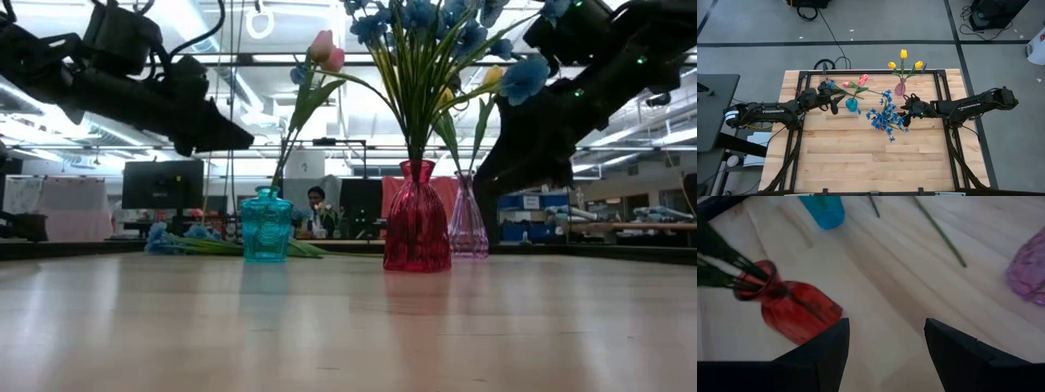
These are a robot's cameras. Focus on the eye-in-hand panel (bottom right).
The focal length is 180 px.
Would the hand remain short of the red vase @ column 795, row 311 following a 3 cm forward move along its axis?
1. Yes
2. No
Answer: 1
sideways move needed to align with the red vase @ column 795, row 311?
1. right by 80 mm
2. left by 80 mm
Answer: 2
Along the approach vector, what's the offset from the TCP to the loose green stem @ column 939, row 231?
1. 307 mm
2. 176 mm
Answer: 2
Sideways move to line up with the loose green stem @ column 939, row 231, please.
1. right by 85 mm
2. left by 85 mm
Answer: 1
